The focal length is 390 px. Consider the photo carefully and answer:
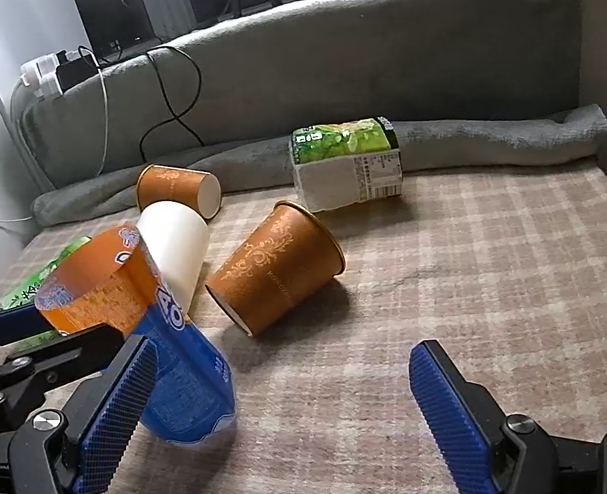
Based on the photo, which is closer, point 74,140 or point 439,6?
point 439,6

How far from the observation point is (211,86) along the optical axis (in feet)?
1.439

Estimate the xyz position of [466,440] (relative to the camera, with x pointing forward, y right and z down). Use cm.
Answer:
(7.7, 3.8, 4.5)

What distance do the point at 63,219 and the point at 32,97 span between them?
10.86 inches

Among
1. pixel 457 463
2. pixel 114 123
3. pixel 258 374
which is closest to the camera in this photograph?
pixel 457 463

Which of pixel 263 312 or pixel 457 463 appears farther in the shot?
pixel 263 312

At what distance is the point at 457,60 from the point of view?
0.366m

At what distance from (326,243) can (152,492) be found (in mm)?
199

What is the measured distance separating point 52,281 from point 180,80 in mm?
354

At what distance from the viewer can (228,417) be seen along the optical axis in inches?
8.00

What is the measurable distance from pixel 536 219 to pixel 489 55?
0.628 ft

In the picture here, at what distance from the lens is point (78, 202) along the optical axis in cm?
52.2

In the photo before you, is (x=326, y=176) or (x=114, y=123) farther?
(x=114, y=123)

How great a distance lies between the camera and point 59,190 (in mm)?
550

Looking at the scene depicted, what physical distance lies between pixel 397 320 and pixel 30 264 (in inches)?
20.28

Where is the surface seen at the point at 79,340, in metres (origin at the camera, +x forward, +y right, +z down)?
(0.136, -0.090, 0.039)

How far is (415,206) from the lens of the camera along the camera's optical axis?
35.8cm

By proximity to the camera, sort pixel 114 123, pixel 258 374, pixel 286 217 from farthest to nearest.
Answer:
pixel 114 123, pixel 286 217, pixel 258 374

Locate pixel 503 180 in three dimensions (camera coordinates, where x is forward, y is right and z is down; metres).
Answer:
(0.353, 0.203, -0.066)

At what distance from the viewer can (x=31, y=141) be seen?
1.739ft

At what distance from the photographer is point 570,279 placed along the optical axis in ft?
0.769

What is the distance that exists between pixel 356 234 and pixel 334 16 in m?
0.236

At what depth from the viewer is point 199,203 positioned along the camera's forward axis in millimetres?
408
